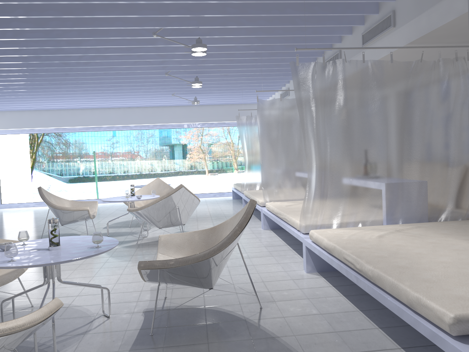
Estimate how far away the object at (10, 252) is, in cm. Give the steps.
Edge pixels: (11, 243), (11, 261)
True size: about 10.1 cm
Size in the image = 261 - 243 = 18 px
Focal length: about 410 px
Distance = focal length * true size / size in the image = 410 * 10.1 / 18 = 230.1 cm
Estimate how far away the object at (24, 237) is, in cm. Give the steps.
Edge pixels: (24, 230), (24, 245)
True size: about 9.6 cm
Size in the image = 245 - 230 = 15 px
Distance = focal length * true size / size in the image = 410 * 9.6 / 15 = 262.4 cm
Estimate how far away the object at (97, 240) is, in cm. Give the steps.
Edge pixels: (97, 232), (97, 247)
True size: about 9.5 cm
Size in the image = 247 - 232 = 15 px
Distance = focal length * true size / size in the image = 410 * 9.5 / 15 = 259.7 cm
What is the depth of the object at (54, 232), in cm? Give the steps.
Edge pixels: (53, 218), (54, 249)
True size: about 19.2 cm
Size in the image = sqrt((54 - 53)^2 + (249 - 218)^2) = 31 px
Distance = focal length * true size / size in the image = 410 * 19.2 / 31 = 253.9 cm
